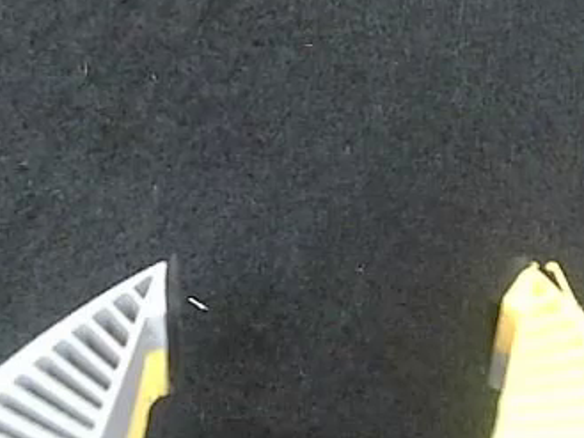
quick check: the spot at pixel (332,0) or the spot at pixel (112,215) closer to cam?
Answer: The spot at pixel (112,215).
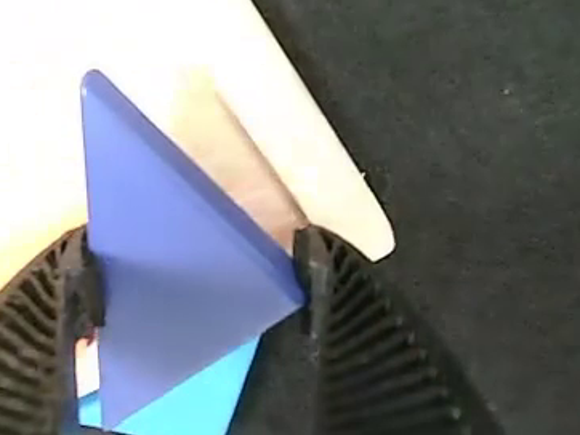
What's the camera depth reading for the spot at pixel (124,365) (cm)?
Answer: 13.5 centimetres.
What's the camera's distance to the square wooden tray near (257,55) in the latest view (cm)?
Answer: 12.0 centimetres.
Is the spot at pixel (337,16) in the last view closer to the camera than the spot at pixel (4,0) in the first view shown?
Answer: Yes.
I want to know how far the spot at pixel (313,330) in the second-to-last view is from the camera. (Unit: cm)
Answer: 18.4 centimetres.
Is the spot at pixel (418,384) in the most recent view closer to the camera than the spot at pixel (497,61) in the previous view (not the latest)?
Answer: Yes.
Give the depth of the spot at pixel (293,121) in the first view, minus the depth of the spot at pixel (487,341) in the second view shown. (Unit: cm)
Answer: 3.0 centimetres.
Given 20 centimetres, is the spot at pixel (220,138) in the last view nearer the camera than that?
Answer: Yes.
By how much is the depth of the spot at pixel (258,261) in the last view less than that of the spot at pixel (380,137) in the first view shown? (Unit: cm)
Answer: 7.8 centimetres.
